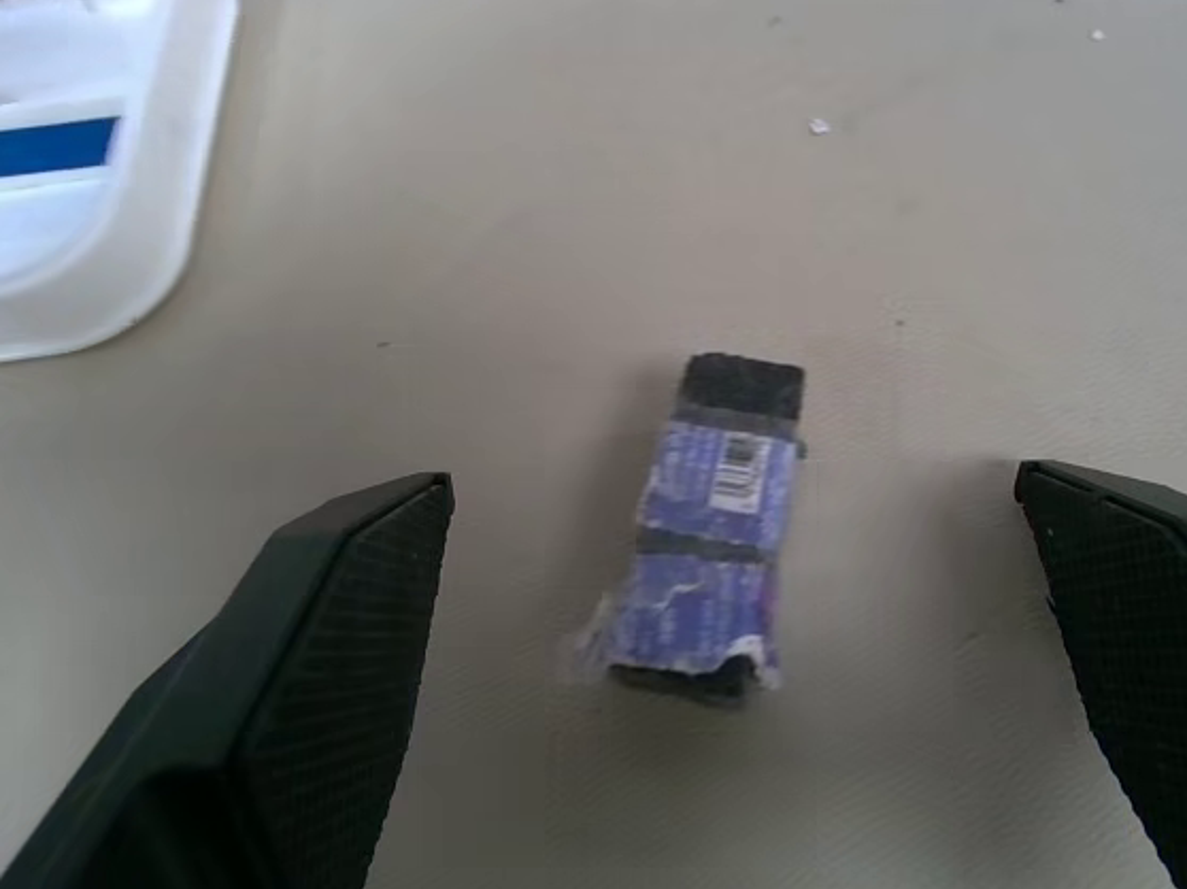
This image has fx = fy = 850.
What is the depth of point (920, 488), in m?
0.11
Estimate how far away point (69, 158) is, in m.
0.15
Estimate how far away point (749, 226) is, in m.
0.13
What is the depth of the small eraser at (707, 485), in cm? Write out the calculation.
Real span ~ 4.1 cm
Endpoints: (672, 692), (730, 357)
Apparent span = sqrt((730 - 672)**2 + (692 - 357)**2) = 340 px
Distance = focal length * real span / apparent span = 850 * 4.1 / 340 = 10.2 cm
